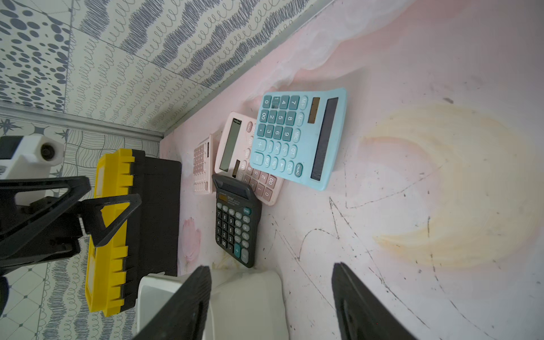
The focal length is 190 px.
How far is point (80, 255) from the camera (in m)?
0.561
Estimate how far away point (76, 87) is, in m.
0.471
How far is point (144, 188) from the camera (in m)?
0.490
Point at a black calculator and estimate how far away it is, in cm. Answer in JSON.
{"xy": [238, 204], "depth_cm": 34.4}
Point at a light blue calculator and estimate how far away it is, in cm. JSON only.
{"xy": [301, 118], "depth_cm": 26.6}
